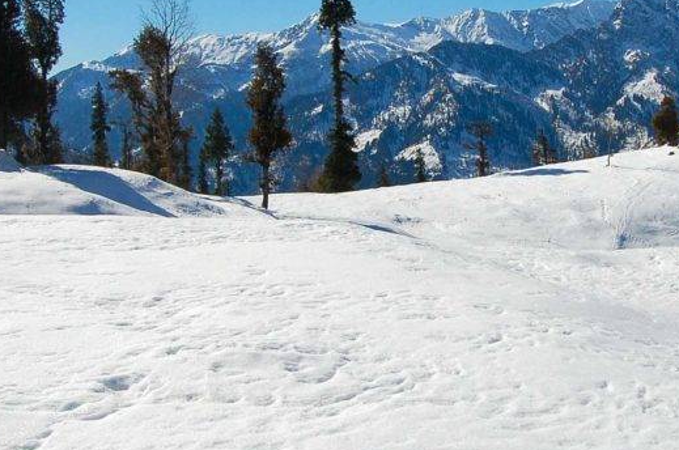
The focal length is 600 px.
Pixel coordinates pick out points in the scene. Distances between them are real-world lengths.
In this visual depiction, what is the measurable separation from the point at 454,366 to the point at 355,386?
4.90 feet

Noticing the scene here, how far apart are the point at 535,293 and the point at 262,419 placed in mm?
7745

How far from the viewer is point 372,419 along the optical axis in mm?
6706

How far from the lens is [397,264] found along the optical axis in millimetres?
13724

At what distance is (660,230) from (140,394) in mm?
28143

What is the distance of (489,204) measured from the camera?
33.1m

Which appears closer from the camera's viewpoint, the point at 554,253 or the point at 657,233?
the point at 554,253

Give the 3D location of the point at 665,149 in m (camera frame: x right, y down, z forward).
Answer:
(22.61, -5.13, 38.47)

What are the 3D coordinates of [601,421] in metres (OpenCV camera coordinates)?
(3.02, 2.25, 6.79)

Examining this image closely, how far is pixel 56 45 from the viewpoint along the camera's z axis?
138ft

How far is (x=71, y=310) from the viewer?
32.4ft

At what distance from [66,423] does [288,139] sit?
30817mm

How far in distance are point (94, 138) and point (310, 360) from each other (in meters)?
56.3

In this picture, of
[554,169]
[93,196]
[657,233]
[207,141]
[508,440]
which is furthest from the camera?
[207,141]

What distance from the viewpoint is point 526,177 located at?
3698cm

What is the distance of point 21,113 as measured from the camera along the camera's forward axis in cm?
3279

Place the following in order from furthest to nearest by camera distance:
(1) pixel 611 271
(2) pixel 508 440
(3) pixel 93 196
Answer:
(3) pixel 93 196, (1) pixel 611 271, (2) pixel 508 440

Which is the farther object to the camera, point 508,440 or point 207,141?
point 207,141

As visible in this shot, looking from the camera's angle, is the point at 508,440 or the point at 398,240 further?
the point at 398,240

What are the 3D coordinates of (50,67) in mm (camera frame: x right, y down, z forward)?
(-18607, -10640, 42874)

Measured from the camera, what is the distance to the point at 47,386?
7.24m

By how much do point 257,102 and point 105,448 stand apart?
1201 inches

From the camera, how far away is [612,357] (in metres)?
8.90
